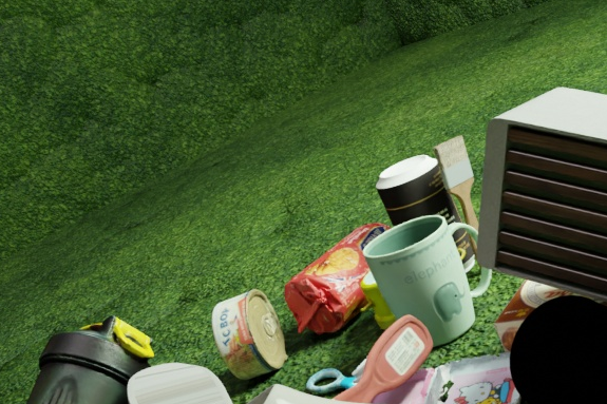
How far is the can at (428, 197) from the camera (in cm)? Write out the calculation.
Endpoints: (420, 154), (467, 270)
Actual span ≈ 13.4 cm
Span in the image = √((467 - 420)² + (270 - 154)²) = 125 px
Focal length ≈ 970 px
Depth = focal length × actual span / span in the image = 970 × 13.4 / 125 = 104.0 cm
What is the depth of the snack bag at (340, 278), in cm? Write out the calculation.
Endpoints: (286, 303), (387, 226)
Actual span ≈ 13.9 cm
Span in the image = √((387 - 286)² + (303 - 226)²) = 127 px
Depth = focal length × actual span / span in the image = 970 × 13.9 / 127 = 106.2 cm
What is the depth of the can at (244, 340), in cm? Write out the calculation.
Endpoints: (234, 296), (262, 375)
Actual span ≈ 8.6 cm
Span in the image = √((262 - 234)² + (375 - 296)²) = 84 px
Depth = focal length × actual span / span in the image = 970 × 8.6 / 84 = 99.3 cm
